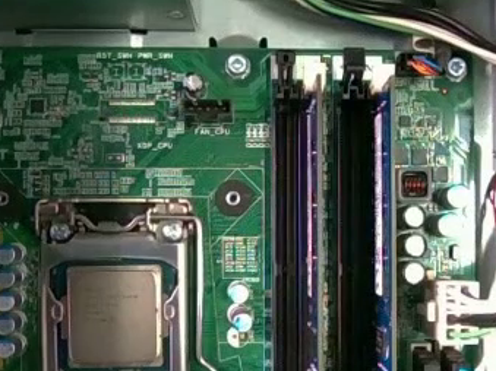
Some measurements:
In this image, is the processor socket at (114,313) narrower than 40 mm?
Yes.
the depth at the processor socket at (114,313) in millimeters?
Approx. 184 mm.
How far into the scene is the green circuit board at (109,110), counting from the camera in millimeters?
Approx. 189 mm.
